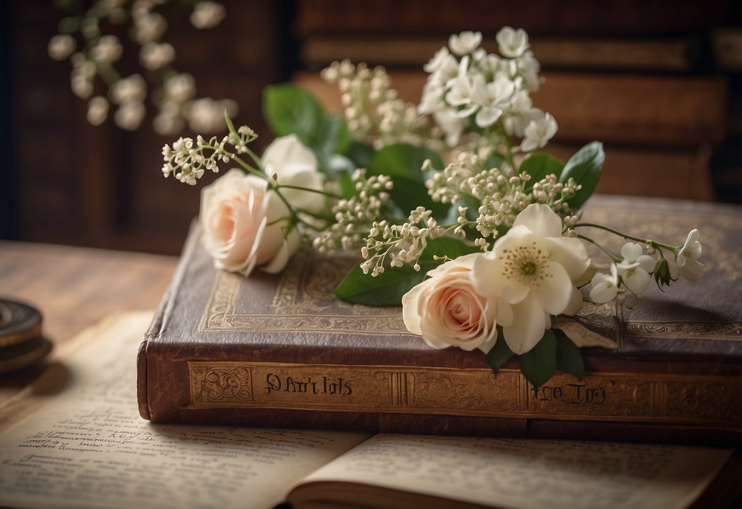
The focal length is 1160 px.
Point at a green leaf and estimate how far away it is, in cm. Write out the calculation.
Pixel: (397, 276)
Endpoints: (341, 298), (476, 246)
Span in the image = sqrt((476 - 341)^2 + (298 - 246)^2) = 145 px
Physical span: about 7.1 cm
Distance from the camera = focal length * physical span / span in the image = 1160 * 7.1 / 145 = 56.8 cm
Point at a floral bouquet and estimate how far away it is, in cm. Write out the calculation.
Pixel: (429, 205)
Endpoints: (166, 145), (697, 275)
Span in the image = sqrt((697 - 166)^2 + (275 - 145)^2) = 547 px
Physical span: about 27.5 cm
Distance from the camera = focal length * physical span / span in the image = 1160 * 27.5 / 547 = 58.3 cm
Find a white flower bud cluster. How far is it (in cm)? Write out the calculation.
Pixel: (495, 194)
Endpoints: (429, 189), (573, 195)
Span in the image = sqrt((573 - 429)^2 + (195 - 189)^2) = 144 px
Physical span: about 6.8 cm
Distance from the camera = focal length * physical span / span in the image = 1160 * 6.8 / 144 = 54.8 cm
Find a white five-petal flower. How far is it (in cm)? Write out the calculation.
Pixel: (532, 274)
Endpoints: (517, 353), (545, 205)
Span in the image = sqrt((545 - 517)^2 + (353 - 205)^2) = 151 px
Physical span: about 6.7 cm
Distance from the camera = focal length * physical span / span in the image = 1160 * 6.7 / 151 = 51.5 cm
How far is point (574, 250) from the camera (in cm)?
51.2
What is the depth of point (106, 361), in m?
0.652
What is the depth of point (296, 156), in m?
0.634
